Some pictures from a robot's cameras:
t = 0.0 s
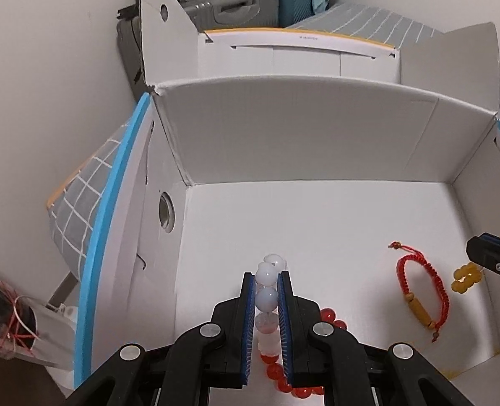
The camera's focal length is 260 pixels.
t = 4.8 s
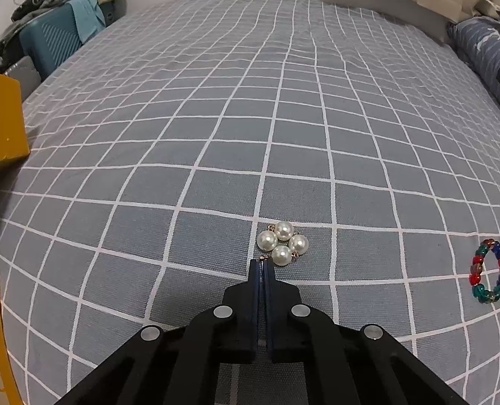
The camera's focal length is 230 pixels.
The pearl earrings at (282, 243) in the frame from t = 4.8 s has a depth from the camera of 12.8 cm.
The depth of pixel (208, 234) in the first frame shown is 23.5 cm.
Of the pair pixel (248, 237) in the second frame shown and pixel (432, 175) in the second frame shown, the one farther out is pixel (432, 175) in the second frame shown.
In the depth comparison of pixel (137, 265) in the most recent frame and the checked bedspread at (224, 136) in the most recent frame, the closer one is pixel (137, 265) in the most recent frame.
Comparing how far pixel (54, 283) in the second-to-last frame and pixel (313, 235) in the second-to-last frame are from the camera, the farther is pixel (54, 283) in the second-to-last frame.
